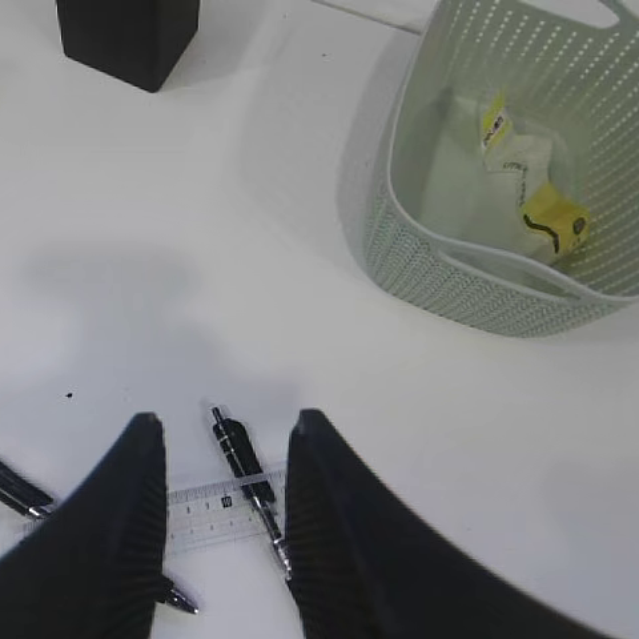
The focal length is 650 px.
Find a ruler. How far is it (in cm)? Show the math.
Pixel: (211, 513)
Opposite edges: (219, 484), (232, 541)
Apparent span = sqrt((232 - 219)^2 + (541 - 484)^2) = 58 px
Actual span ≈ 2.9 cm
Distance = focal length * actual span / apparent span = 650 * 2.9 / 58 = 32.5 cm
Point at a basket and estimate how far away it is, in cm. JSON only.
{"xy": [578, 80], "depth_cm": 44.7}
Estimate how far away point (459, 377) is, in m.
0.386
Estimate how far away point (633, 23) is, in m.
0.408
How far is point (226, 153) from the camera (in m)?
0.442
